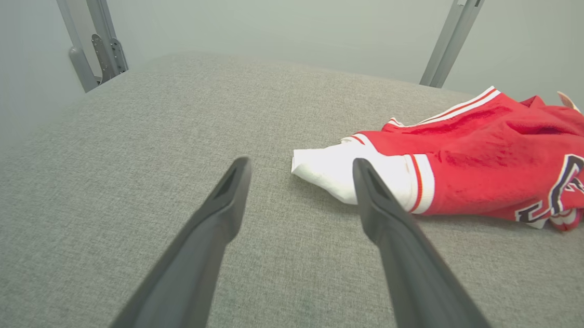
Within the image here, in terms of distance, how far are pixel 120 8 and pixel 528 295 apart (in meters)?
1.044

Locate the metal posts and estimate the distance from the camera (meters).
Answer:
(455,25), 0.619 meters

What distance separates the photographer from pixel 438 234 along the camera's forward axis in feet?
0.640

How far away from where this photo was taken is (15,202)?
0.620 ft

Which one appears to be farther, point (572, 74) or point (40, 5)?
point (572, 74)

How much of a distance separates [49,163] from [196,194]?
0.467ft

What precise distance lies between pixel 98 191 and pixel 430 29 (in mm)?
769

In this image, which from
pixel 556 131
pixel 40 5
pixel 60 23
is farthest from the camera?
pixel 60 23

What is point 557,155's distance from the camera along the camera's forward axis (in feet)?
0.585

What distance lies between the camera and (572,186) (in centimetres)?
17.8

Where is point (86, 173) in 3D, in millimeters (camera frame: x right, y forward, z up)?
(-174, 212, -8)

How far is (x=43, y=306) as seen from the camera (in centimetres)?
14.7

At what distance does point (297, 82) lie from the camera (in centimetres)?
36.1

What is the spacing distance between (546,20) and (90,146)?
37.55 inches

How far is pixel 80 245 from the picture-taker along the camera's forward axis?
6.71 inches

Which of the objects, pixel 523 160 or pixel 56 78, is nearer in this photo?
pixel 523 160

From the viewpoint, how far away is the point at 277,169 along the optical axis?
8.97 inches

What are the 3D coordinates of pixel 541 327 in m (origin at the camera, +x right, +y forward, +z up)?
(0.161, 0.156, -0.106)
